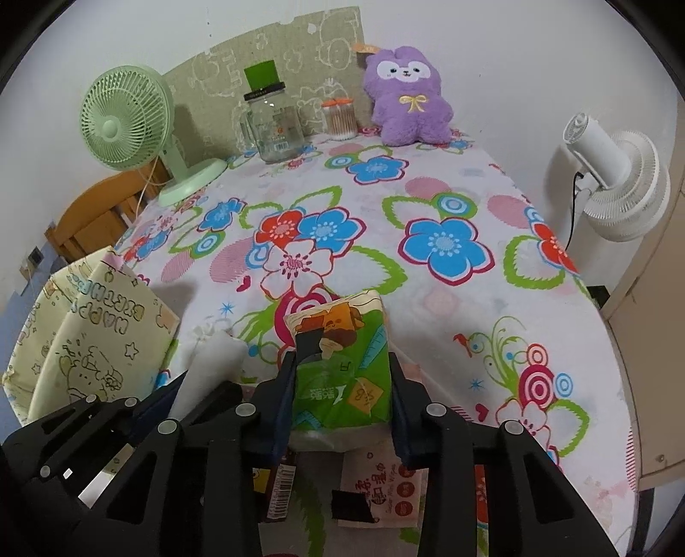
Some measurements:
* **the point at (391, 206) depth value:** 25.5 centimetres.
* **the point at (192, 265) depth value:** 26.3 centimetres.
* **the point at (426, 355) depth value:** 15.1 centimetres.
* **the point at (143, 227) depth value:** 39.6 centimetres.
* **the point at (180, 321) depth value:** 21.0 centimetres.
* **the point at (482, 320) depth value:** 15.7 centimetres.
